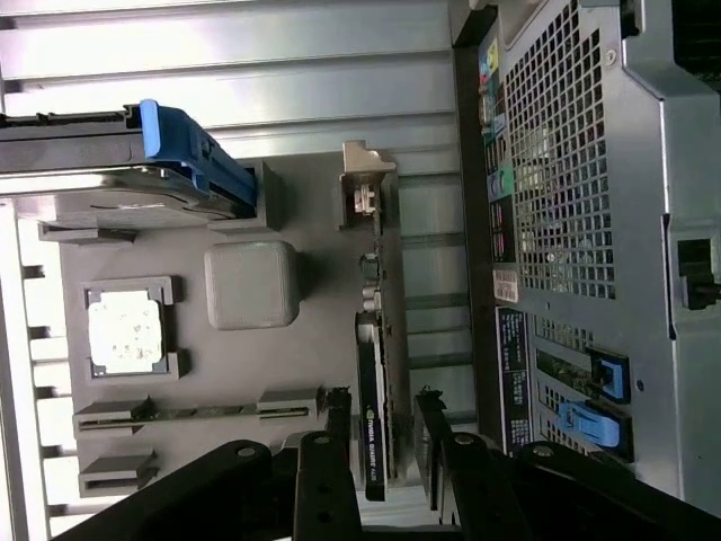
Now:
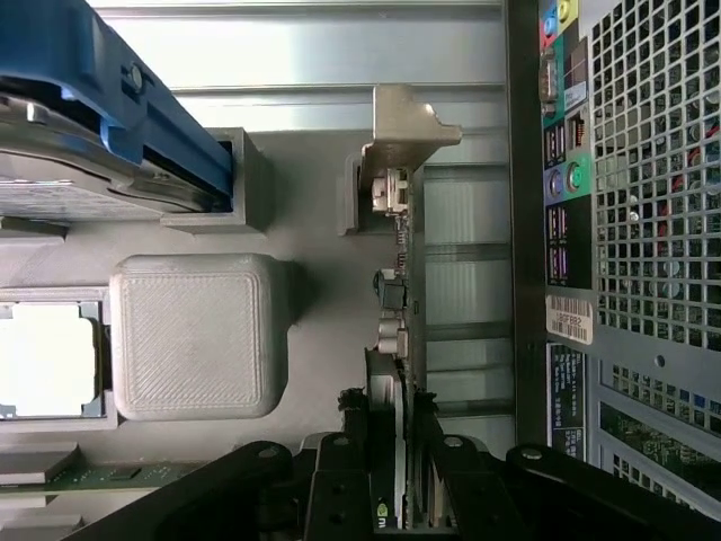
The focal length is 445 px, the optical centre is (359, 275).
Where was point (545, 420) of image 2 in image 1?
[497, 366]
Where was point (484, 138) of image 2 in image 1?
[444, 152]
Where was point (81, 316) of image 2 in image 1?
[149, 298]
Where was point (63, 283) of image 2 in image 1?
[133, 275]
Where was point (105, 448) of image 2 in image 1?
[169, 396]
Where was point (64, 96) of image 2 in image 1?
[182, 165]
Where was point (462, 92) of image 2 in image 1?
[425, 119]
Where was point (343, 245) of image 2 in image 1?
[338, 237]
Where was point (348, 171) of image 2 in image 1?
[338, 184]
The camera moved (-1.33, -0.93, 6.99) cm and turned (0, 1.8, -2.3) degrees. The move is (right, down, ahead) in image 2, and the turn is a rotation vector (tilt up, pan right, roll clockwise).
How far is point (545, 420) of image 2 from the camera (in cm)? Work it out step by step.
In image 1: (497, 366)
Lens distortion: small
With the camera's turn undone = (497, 366) rotated by (0, -1.8, 2.3) degrees = (478, 370)
Disparity in x = 478 - 545 = -67 px
Pixels from centre = 478 - 359 = 119 px
Depth = (focal length * move right - pixels from centre * move ahead) / disparity = (445 * (-1.33) - 119 * 6.99) / (-67) = (-591.85 - 831.81) / (-67) = -1423.66 / (-67) = 21.2 cm
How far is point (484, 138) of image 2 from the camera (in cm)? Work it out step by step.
In image 1: (444, 152)
Lens distortion: small
With the camera's turn undone = (444, 152) rotated by (0, -1.8, 2.3) degrees = (434, 156)
Disparity in x = 434 - 484 = -50 px
Pixels from centre = 434 - 359 = 75 px
Depth = (focal length * move right - pixels from centre * move ahead) / disparity = (445 * (-1.33) - 75 * 6.99) / (-50) = (-591.85 - 524.25) / (-50) = -1116.1 / (-50) = 22.3 cm
